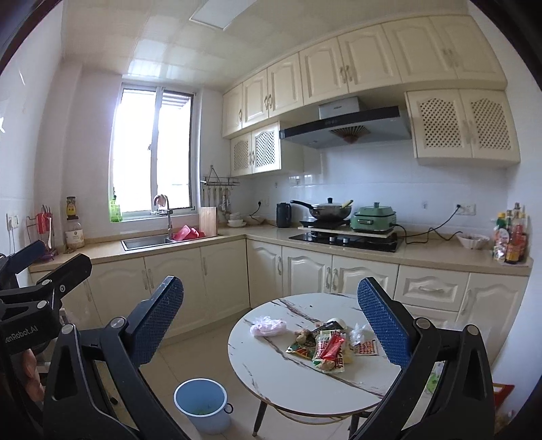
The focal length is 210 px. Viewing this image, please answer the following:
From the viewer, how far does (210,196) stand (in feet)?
6.91

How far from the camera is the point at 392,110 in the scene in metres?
0.86

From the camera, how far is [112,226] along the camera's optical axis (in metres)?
1.42

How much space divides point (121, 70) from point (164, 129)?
33.66 inches

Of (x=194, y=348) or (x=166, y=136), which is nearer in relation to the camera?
(x=194, y=348)

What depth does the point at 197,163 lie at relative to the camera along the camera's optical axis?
2016mm

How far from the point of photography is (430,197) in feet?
3.81

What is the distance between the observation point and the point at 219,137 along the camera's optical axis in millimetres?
2169

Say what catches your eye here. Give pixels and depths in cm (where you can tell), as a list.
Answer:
- round marble tabletop (271, 369): 39.8 cm
- crumpled pink bag (267, 326): 53.4 cm
- blue bucket (201, 404)

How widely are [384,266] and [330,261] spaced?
0.33m

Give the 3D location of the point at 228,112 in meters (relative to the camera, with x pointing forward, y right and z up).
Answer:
(2.101, -0.454, 1.174)

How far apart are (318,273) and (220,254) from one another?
0.76m

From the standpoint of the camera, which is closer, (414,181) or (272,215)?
(414,181)

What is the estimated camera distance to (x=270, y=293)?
1.60 m

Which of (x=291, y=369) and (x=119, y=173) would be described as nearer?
(x=291, y=369)

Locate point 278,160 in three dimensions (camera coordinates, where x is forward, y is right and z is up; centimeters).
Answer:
(176.4, 8.7, 49.7)

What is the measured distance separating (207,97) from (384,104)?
6.095 ft

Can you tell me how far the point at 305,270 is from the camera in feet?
4.36
